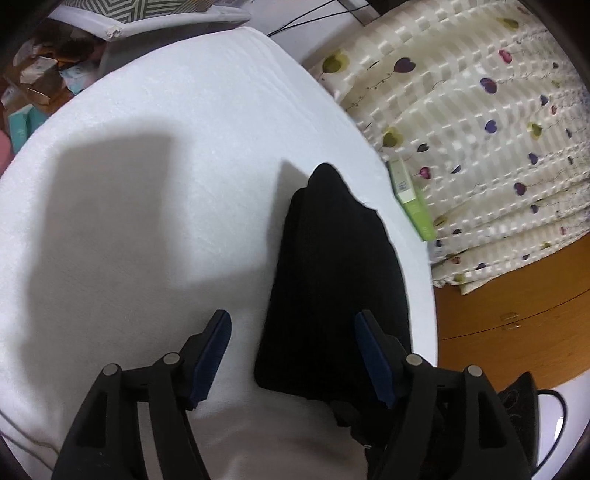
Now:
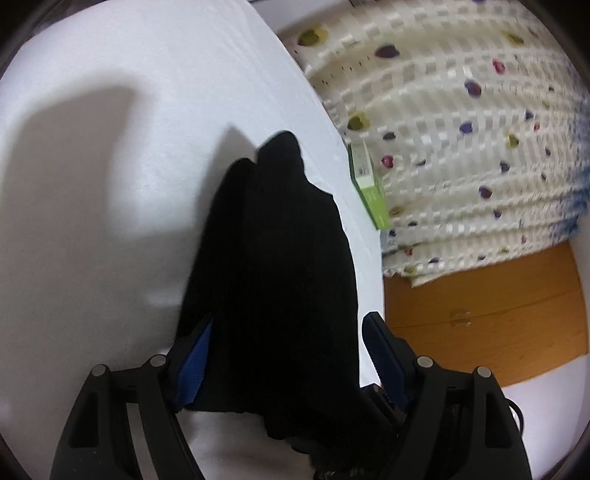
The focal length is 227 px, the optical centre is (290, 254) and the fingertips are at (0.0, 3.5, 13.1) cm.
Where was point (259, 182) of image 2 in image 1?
[309, 205]
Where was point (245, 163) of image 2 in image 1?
[301, 191]
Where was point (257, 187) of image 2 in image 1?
[308, 210]
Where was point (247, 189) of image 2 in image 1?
[301, 213]
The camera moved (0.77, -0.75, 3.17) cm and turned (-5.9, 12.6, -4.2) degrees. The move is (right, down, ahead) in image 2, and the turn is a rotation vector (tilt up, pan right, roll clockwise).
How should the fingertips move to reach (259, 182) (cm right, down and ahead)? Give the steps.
In image 1: (309, 205)
Lens distortion: too large to triangulate
Depth by eye ~ 13.6 cm
Right of the camera ~ -1.9 cm
Down from the camera ~ -4.5 cm
Offset = (right, down, depth) - fingertips = (-1.9, -4.5, 13.6) - (0.0, 3.5, 13.1) = (-1.9, -8.0, 0.5) cm
Would closing now pinch that exact spot? no
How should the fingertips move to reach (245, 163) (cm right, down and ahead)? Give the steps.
In image 1: (301, 191)
Lens distortion: too large to triangulate
Depth by eye ~ 15.0 cm
Right of the camera ~ -3.3 cm
Down from the camera ~ -6.5 cm
Offset = (right, down, depth) - fingertips = (-3.3, -6.5, 15.0) - (0.0, 3.5, 13.1) = (-3.3, -10.0, 1.9) cm
Would closing now pinch that exact spot? no
